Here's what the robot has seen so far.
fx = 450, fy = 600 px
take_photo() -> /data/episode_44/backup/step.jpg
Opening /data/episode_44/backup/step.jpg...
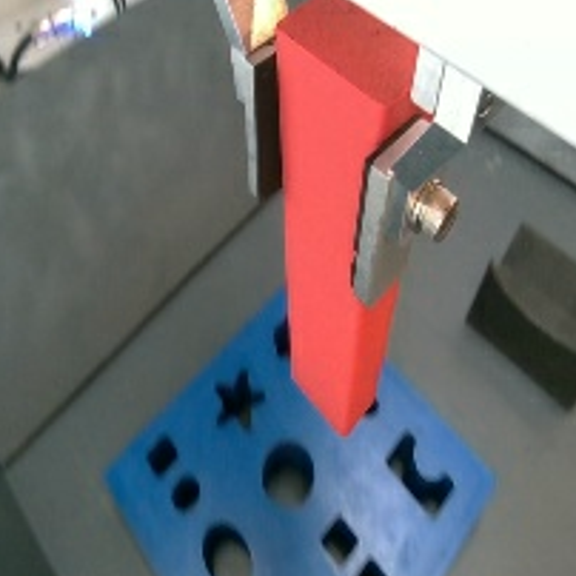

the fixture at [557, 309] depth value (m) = 0.475
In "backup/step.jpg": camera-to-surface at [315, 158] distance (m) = 0.139
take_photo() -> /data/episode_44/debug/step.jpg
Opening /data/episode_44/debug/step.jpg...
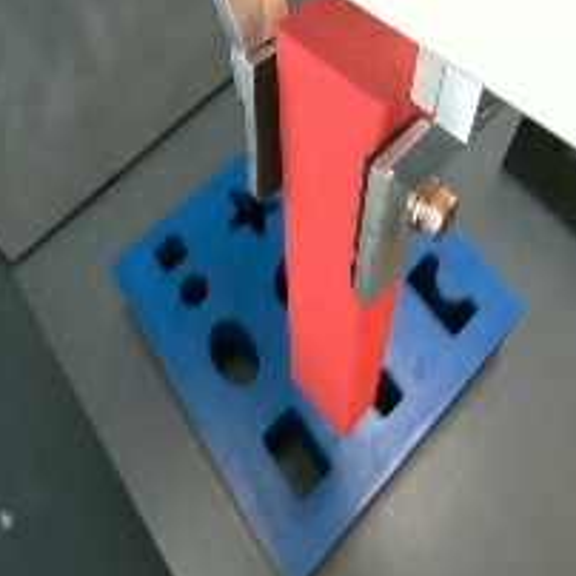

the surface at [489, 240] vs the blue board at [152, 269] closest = blue board at [152, 269]
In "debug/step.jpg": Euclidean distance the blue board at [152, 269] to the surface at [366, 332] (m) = 0.221
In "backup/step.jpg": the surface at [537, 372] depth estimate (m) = 0.437
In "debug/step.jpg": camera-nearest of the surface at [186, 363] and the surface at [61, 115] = surface at [186, 363]
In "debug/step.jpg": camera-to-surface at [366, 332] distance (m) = 0.179
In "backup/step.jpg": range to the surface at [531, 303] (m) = 0.479
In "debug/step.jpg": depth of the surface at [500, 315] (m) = 0.329
